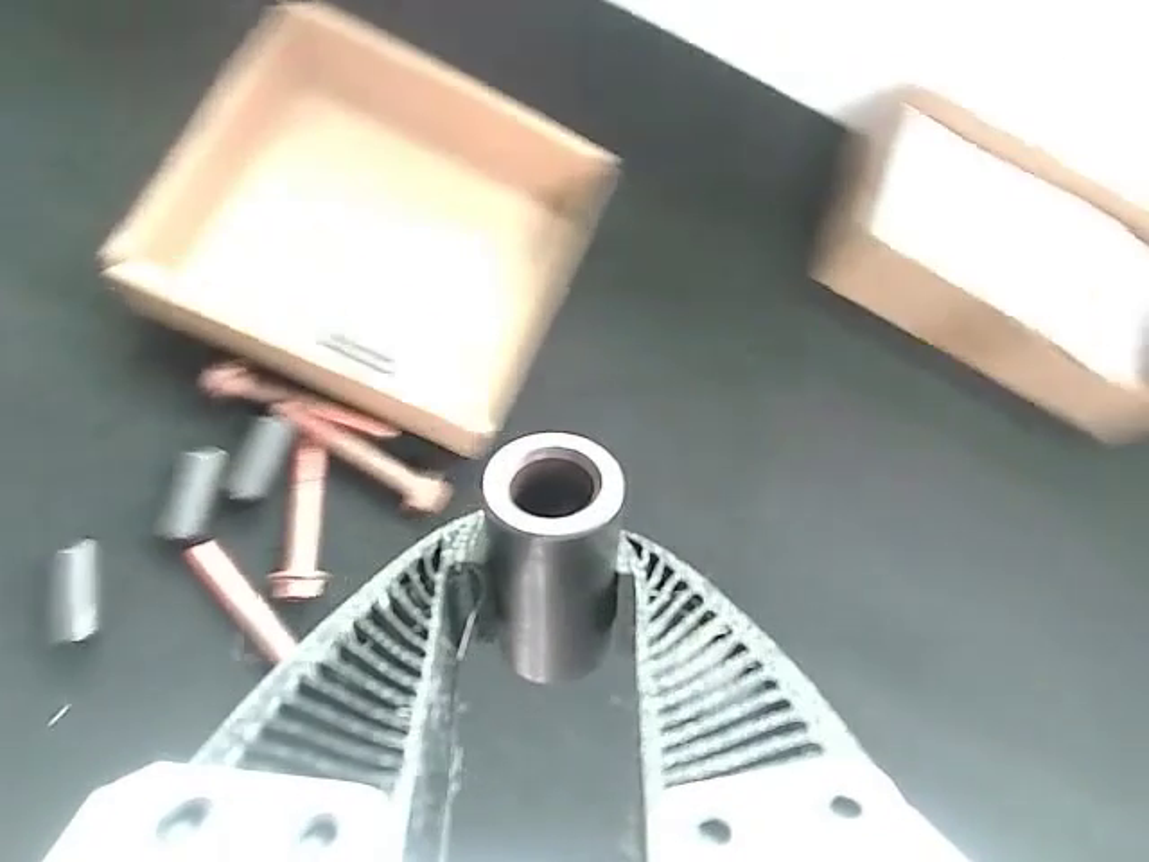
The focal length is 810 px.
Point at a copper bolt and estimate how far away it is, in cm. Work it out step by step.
Location: (424, 492)
Edge pixels: (296, 427), (444, 504)
Apparent size = sqrt((444 - 296)^2 + (504 - 427)^2) = 167 px
Physical size ≈ 7.1 cm
Distance = focal length * physical size / apparent size = 810 * 7.1 / 167 = 34.4 cm
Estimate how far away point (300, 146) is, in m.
0.386
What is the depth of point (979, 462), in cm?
44.6
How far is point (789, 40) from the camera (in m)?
0.455
